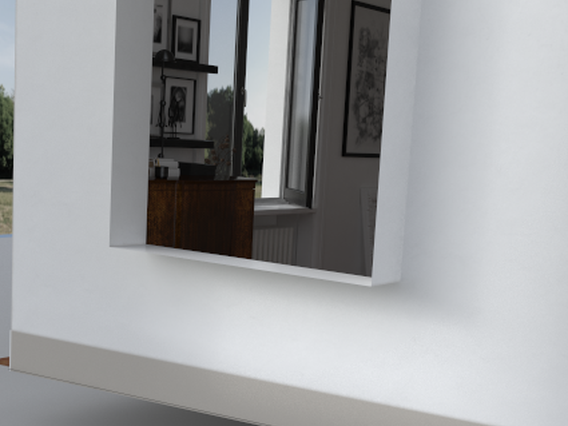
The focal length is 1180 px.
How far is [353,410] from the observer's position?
20.1ft

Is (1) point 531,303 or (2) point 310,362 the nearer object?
(1) point 531,303

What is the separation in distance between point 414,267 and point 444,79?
36.7 inches

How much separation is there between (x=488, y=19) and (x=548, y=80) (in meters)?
0.43

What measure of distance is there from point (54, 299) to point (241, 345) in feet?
4.46

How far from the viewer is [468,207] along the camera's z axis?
18.8 feet

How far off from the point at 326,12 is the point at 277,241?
1930 mm

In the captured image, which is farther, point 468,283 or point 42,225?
point 42,225

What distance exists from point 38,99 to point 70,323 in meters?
1.32

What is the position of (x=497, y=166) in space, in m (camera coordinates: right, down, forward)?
(1.02, -0.23, 5.65)

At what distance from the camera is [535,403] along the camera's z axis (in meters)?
5.57

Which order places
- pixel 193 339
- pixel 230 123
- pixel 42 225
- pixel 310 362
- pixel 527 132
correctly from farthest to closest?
1. pixel 230 123
2. pixel 42 225
3. pixel 193 339
4. pixel 310 362
5. pixel 527 132

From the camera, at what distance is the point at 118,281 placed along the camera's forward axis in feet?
22.9

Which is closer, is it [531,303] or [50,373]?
[531,303]

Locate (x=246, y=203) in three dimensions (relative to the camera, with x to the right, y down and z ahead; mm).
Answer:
(-249, -58, 8277)

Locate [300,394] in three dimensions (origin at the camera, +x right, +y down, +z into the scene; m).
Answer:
(0.08, 0.97, 6.32)

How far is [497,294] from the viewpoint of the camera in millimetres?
5664

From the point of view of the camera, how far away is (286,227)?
1012 centimetres

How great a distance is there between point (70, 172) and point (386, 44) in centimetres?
456

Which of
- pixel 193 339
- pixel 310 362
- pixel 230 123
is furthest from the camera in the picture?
pixel 230 123

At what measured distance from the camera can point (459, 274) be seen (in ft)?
19.0

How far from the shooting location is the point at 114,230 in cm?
664

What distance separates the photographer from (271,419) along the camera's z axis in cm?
643
